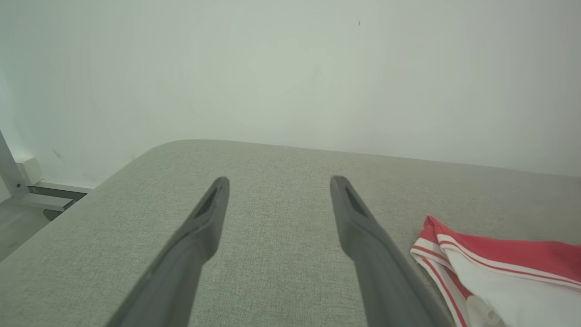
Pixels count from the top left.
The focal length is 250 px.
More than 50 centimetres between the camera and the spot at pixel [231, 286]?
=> no
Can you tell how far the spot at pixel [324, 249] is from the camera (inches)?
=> Approximately 10.2 inches.
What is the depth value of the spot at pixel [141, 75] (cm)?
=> I'd say 62.7 centimetres.
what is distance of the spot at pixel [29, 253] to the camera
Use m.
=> Around 0.238 metres.
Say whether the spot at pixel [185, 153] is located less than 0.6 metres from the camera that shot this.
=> yes
